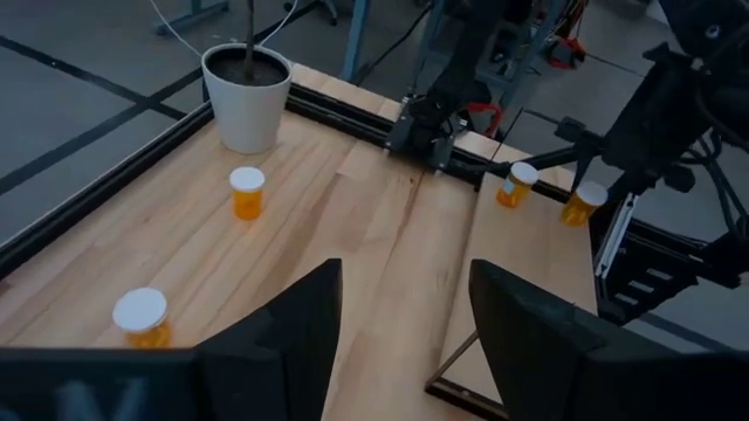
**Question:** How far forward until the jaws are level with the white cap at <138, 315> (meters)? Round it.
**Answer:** About 0.21 m.

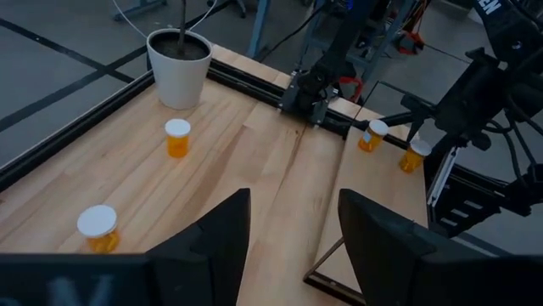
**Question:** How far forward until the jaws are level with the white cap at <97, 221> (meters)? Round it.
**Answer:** About 0.21 m.

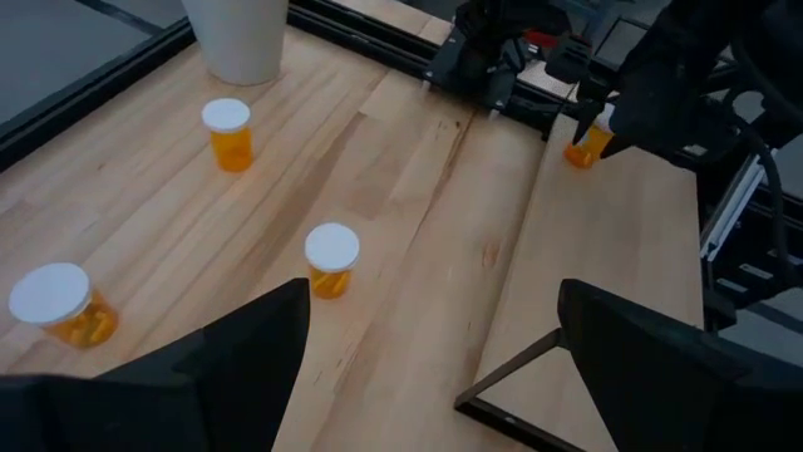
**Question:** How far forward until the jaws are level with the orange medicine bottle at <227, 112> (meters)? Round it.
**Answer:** About 0.33 m.

